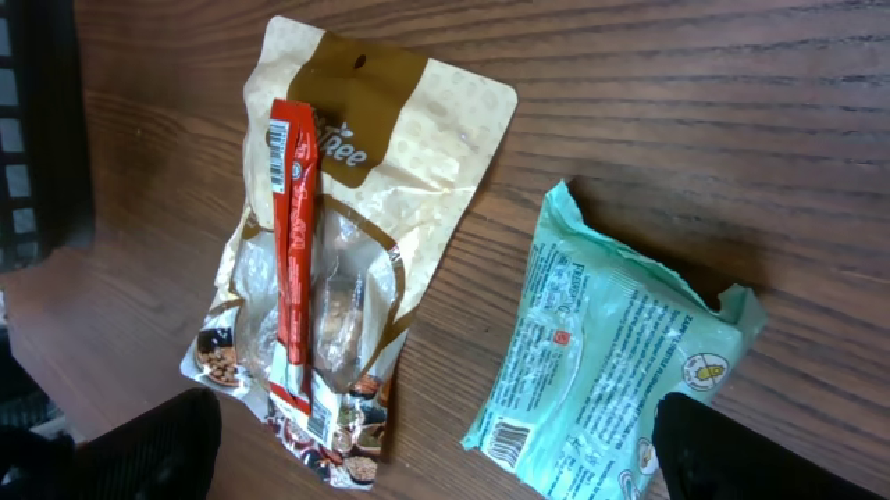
**How far is the packet at (x=412, y=113) from the end of the gripper fingers? Measure in centimetres. Round it. Just the number.**
13

